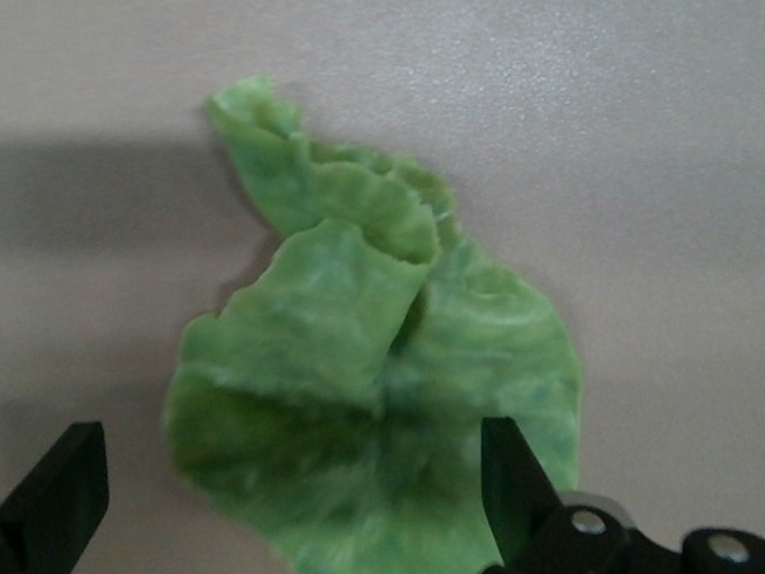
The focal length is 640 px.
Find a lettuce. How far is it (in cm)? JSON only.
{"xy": [375, 401], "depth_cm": 15.3}
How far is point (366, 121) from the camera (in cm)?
16.3
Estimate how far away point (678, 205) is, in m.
0.169
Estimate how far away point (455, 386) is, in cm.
15.7
